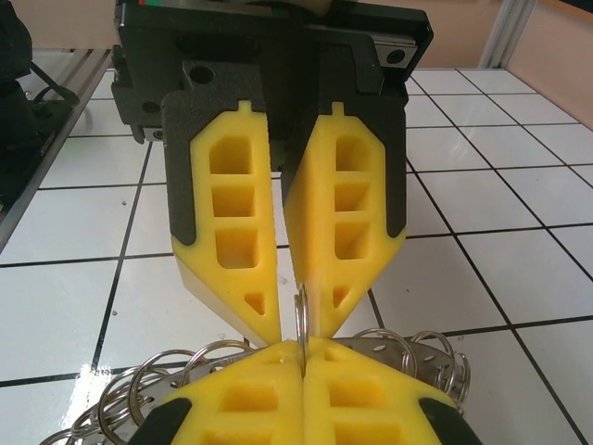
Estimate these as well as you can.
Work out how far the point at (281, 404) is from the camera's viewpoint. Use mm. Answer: 63 millimeters.
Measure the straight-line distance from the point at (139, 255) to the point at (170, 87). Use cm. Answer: 22.7 centimeters.
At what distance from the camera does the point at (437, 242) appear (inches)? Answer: 13.3 inches.
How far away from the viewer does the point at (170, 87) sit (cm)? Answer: 11.1 centimeters.
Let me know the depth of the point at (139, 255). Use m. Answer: 0.307 meters.
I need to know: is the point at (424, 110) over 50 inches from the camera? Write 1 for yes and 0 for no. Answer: 0
